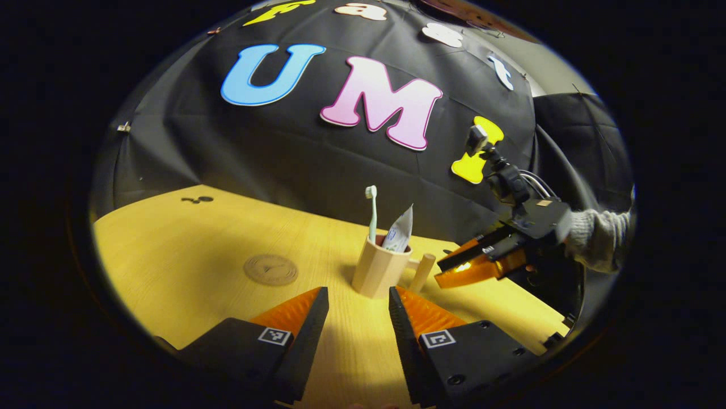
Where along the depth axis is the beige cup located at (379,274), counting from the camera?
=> 9.9 in.
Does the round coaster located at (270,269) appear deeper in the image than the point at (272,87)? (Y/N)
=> N.
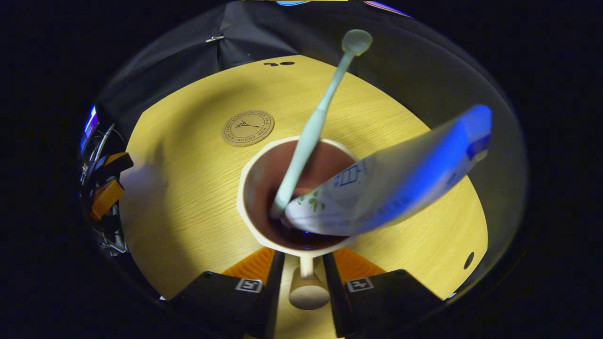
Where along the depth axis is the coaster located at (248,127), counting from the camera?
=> 9.3 in.
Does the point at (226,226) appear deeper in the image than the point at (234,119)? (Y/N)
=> N.
